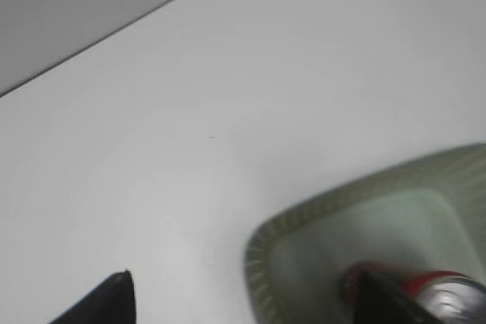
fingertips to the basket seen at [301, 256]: 9.6 inches
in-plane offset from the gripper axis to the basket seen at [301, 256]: 2.1 inches right and 4.0 inches down
